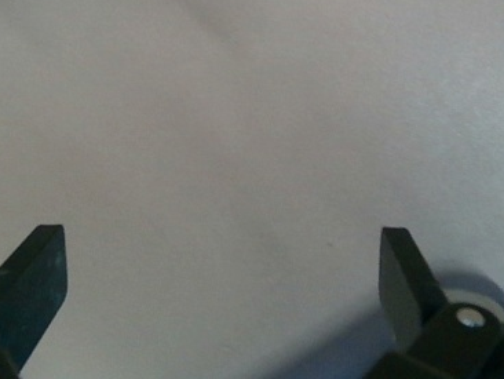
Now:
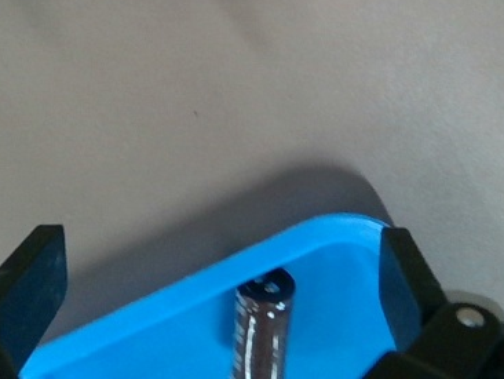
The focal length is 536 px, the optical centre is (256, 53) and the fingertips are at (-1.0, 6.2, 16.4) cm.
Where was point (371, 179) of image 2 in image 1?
[495, 278]
